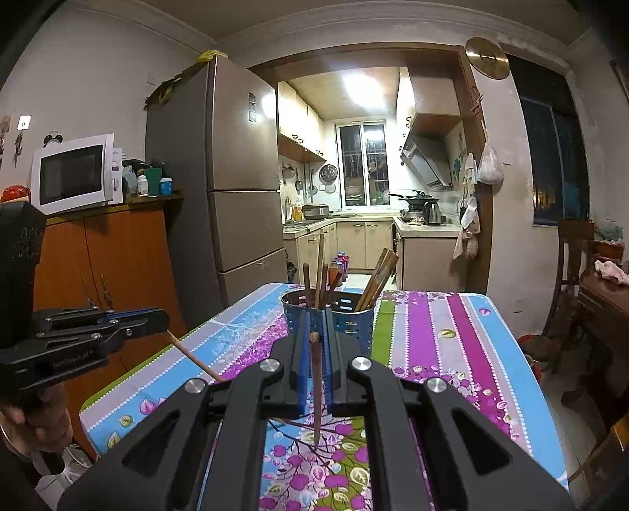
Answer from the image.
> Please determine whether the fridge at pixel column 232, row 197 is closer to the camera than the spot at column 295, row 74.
Yes
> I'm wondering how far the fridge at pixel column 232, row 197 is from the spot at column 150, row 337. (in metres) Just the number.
0.74
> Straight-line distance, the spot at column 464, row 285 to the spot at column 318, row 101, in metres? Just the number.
2.66
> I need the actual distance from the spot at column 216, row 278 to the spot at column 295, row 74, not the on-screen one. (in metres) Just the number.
1.63
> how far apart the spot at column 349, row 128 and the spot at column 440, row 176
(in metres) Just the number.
1.95
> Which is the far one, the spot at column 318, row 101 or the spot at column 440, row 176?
spot at column 318, row 101
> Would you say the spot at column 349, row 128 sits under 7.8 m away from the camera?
Yes
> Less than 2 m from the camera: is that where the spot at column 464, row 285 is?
Yes
